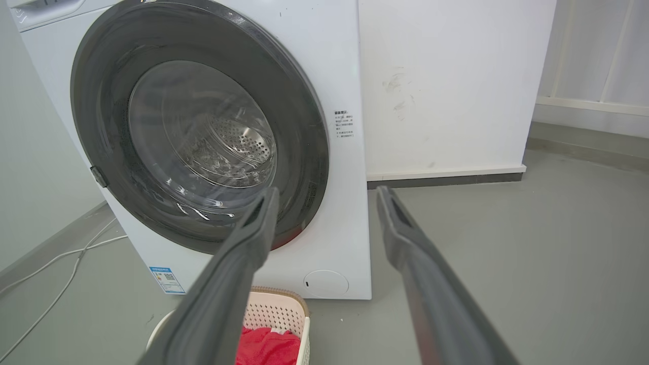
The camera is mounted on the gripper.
Prompt: What distance is the spot at pixel x=344, y=318 from the camera at (cm)? Just the number.
Response: 65.0

Prompt: I want to know how far the spot at pixel x=449, y=283 is from the camera. Report lengths in cm. Just the number.
Response: 6.7

Prompt: Could you estimate how far the spot at pixel x=297, y=305 is from the camera (cm)? Just the number.
Response: 54.3

Prompt: Of the two, the spot at pixel x=448, y=30 and the spot at pixel x=304, y=106, which one is farther back?
Response: spot at pixel x=448, y=30

